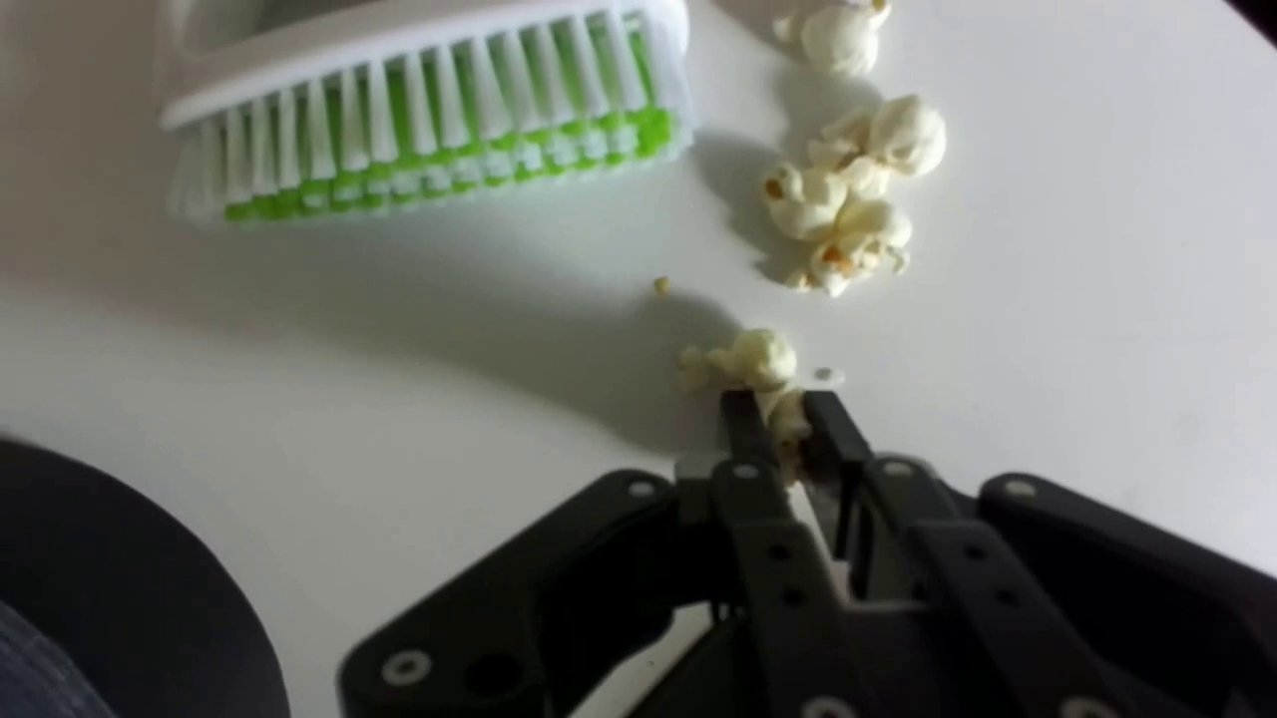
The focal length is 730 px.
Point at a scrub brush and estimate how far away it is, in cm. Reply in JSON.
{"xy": [379, 106], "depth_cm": 13.2}
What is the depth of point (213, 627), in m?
0.167
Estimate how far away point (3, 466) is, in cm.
16.5
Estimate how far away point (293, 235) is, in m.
0.170
